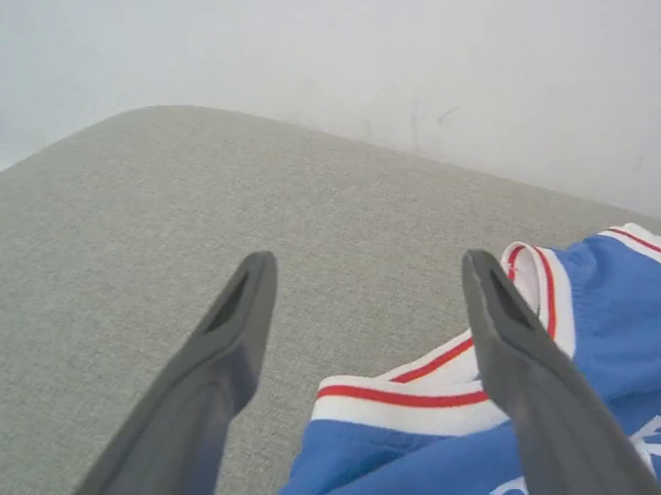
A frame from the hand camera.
> How much distance lies between the garment at <644, 404> and point <95, 236>, point to point? No need to be exact.
About 0.31 meters, straight-line.
> How much distance separates the camera from the garment at <644, 404>? No need to be exact.
Somewhere near 0.21 meters.
> Depth-wise, point <354, 254> or point <655, 96>: which comes first?
point <354, 254>
> How much deeper does point <352, 37> sit in the image than point <95, 236>? No need to be exact.
By about 0.23 meters.
> Between point <330, 24> and point <38, 168>, what's closest to the camera?
Point <38, 168>, it seems.
> Say the depth of point <111, 228>. No need to be exact.
Approximately 0.32 meters.
